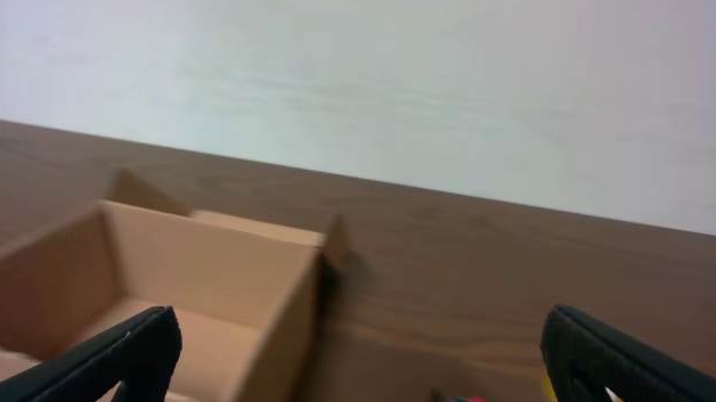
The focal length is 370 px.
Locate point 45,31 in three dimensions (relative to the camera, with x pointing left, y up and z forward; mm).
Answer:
(557, 303, 646)

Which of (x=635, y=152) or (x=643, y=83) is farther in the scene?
(x=635, y=152)

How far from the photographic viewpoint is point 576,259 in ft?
1.583

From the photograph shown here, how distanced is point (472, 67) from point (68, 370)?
1.872 feet

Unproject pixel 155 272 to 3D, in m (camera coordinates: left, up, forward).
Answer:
(0.178, -0.063, 0.323)

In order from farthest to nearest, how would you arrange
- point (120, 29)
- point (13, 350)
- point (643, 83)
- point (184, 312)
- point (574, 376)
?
point (120, 29) > point (643, 83) > point (184, 312) > point (13, 350) > point (574, 376)

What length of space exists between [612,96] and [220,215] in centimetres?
57.1

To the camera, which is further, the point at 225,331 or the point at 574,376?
the point at 225,331

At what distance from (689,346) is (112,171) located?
76.9cm

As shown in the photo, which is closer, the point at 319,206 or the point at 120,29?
the point at 319,206

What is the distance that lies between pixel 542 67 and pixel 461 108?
0.122 m

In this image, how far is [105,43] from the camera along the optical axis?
2.077ft

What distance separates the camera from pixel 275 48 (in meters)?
0.581

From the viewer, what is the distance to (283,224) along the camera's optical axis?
0.490 meters

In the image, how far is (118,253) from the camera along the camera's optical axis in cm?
32.3

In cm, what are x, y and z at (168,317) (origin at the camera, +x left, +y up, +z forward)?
(4.6, -2.8, 9.0)

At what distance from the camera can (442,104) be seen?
57.0 cm

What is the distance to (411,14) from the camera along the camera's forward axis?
0.524 metres

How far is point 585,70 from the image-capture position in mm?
514

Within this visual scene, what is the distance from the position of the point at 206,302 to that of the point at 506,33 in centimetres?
50.6

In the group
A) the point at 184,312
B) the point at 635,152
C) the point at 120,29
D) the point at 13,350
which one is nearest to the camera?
the point at 13,350

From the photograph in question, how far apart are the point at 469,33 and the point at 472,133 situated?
0.146 meters

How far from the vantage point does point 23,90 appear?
0.708 meters
